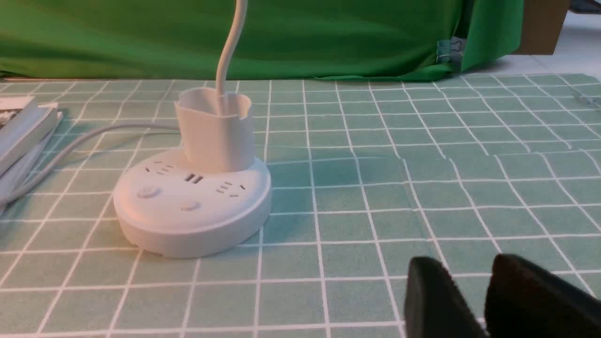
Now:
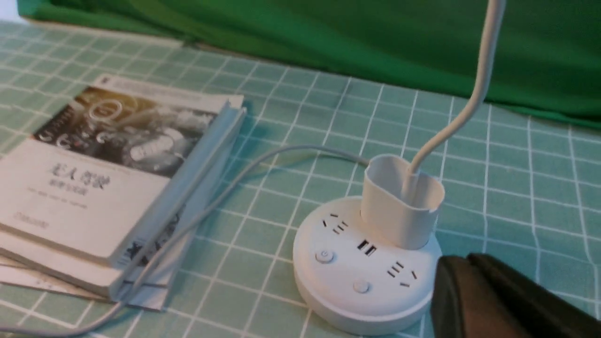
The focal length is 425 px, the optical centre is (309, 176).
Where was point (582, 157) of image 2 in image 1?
[382, 99]
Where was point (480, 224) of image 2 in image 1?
[305, 153]
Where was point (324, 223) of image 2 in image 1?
[147, 170]
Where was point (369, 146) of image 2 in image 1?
hidden
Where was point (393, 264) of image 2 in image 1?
[222, 184]
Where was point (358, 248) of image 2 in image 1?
[185, 180]
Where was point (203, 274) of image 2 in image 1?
[8, 250]
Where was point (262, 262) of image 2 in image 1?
[83, 226]
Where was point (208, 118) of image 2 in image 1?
[10, 113]
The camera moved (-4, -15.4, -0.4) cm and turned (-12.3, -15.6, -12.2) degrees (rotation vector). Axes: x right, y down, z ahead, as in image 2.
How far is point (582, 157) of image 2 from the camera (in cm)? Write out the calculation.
In image 1: (382, 99)
Lens distortion: small
Corrected for the turn = (382, 99) rotated by (12.3, 15.6, 12.2) degrees = (548, 21)
Shift in y = 21 − 157 = -136 px
Pixels from centre = 21 − 176 = -155 px
Depth = (focal length × move down − pixels from centre × move ahead) ÷ shift = (425 × (-15.4) − (-155) × (-0.4)) ÷ (-136) = (-6545 − 62) ÷ (-136) = -6607 ÷ (-136) = 48.6 cm
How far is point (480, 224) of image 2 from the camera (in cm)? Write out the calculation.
In image 1: (305, 153)
Lens distortion: small
Corrected for the turn = (305, 153) rotated by (12.3, 15.6, 12.2) degrees = (441, 69)
Shift in y = 69 − 224 = -155 px
Pixels from centre = 69 − 176 = -107 px
Depth = (focal length × move down − pixels from centre × move ahead) ÷ shift = (425 × (-15.4) − (-107) × (-0.4)) ÷ (-155) = (-6545 − 42.8) ÷ (-155) = -6587.8 ÷ (-155) = 42.5 cm
